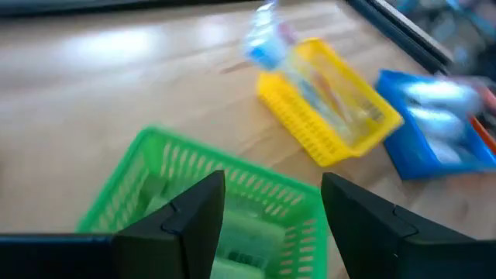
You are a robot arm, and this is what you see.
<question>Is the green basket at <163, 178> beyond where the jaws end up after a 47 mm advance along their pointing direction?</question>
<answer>yes</answer>
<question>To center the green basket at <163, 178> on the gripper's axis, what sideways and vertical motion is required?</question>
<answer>You'd move 3.0 in left and 1.5 in down.</answer>
